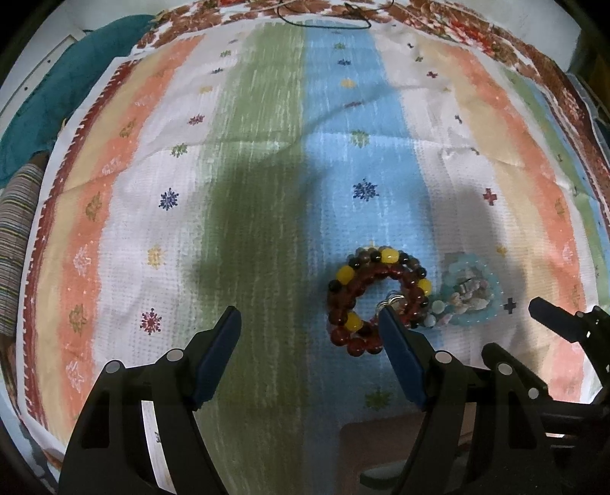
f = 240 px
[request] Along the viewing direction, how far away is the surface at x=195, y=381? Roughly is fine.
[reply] About 0.07 m.
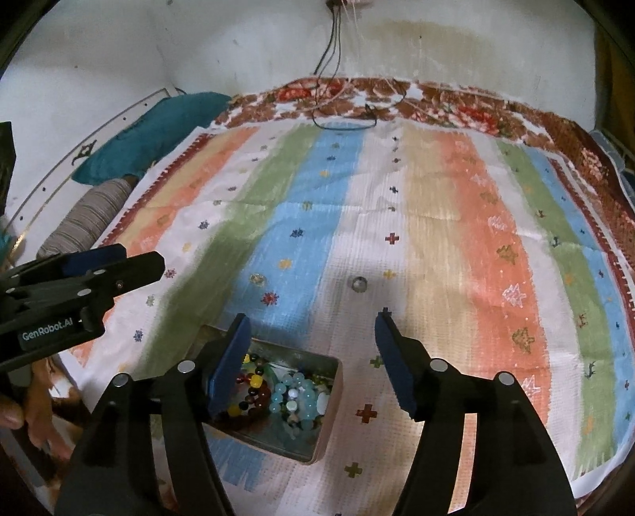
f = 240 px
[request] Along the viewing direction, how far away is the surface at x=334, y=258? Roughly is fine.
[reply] About 0.33 m.
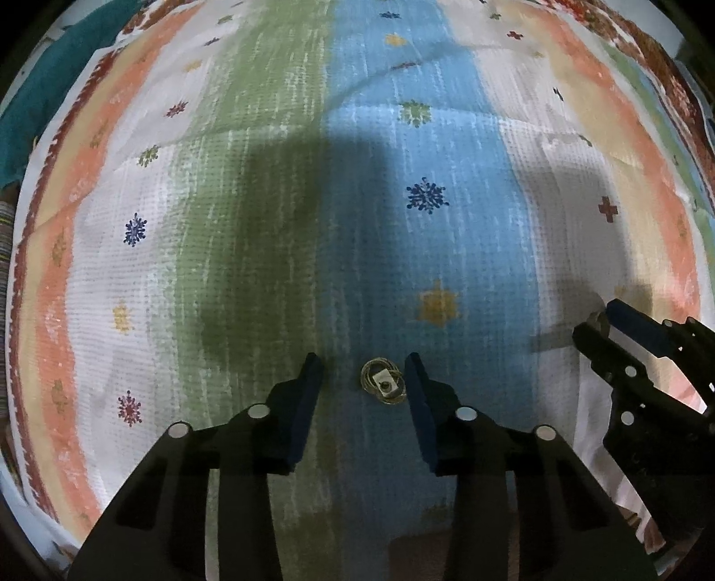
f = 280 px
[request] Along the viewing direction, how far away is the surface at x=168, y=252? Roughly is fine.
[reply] About 0.13 m.
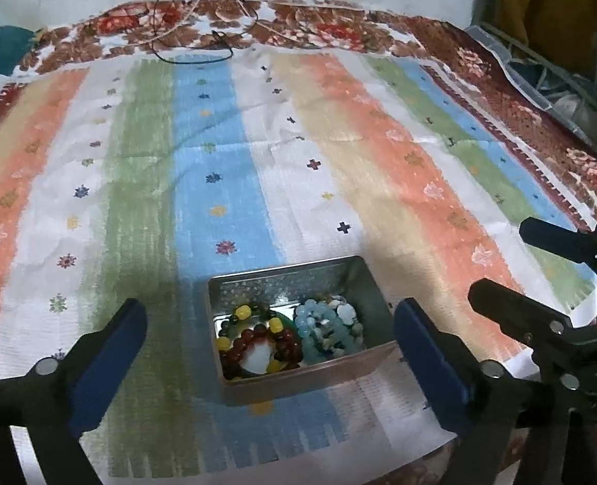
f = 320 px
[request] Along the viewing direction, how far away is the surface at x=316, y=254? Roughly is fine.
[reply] About 0.36 m.
